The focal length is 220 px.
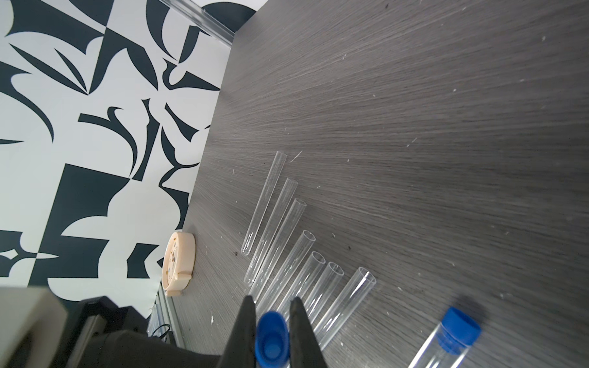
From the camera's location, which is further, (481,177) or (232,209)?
(232,209)

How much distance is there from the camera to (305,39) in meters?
0.343

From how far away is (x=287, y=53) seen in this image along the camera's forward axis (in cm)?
37.9

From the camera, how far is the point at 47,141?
0.465m

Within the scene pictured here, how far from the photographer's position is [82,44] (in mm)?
480

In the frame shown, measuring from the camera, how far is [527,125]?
0.135 metres

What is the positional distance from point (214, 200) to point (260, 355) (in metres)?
0.468

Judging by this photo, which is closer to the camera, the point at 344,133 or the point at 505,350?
the point at 505,350

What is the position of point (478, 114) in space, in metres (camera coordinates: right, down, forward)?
(0.122, -0.043, 0.154)

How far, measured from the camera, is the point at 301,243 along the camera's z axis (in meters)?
0.254

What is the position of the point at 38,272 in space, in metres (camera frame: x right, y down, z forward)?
(-0.615, 0.199, 0.487)

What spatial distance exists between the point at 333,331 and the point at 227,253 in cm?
24.5

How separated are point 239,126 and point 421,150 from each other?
38.1 cm

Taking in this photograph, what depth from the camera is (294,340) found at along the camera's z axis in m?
0.070

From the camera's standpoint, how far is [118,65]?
527 mm

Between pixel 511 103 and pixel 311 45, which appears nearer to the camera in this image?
pixel 511 103

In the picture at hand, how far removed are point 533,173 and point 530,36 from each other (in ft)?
0.266

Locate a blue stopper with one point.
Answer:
[271,341]

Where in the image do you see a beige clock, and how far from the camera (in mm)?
(178, 262), 473 mm
